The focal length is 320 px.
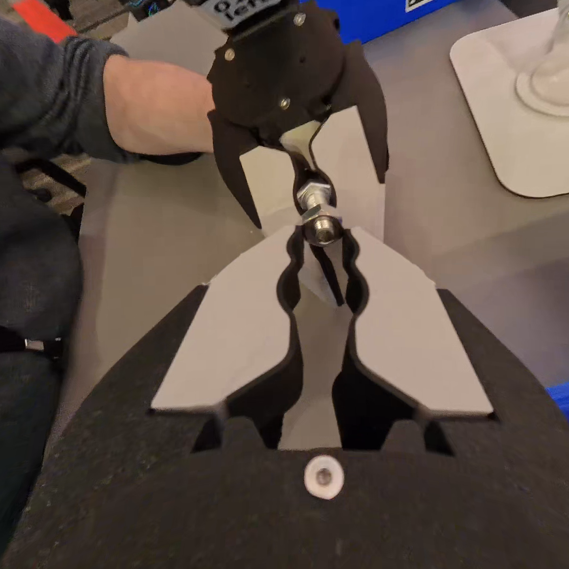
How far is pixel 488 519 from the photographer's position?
45mm

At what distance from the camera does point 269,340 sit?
7.9cm

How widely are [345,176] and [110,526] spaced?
0.14 m

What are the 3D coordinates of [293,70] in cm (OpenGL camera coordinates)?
(0.6, 10.6, -14.8)

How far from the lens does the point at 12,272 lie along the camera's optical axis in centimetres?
31.7

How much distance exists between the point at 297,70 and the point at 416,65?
27.4 centimetres

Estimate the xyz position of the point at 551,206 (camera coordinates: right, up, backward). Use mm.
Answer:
(216, 64, -226)

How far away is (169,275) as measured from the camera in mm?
350

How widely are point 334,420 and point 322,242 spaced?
16.0cm

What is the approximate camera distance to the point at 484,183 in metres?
0.25

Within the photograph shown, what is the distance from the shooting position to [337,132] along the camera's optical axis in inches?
5.77

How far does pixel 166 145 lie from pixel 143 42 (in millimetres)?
399

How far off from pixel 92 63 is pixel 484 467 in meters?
0.42

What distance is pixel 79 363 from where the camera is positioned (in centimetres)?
35.2

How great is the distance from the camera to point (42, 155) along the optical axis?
1.243ft

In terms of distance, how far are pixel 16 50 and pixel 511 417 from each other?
1.462ft

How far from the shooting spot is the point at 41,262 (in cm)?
34.7

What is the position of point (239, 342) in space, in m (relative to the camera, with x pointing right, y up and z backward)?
(-0.010, -0.013, -0.079)
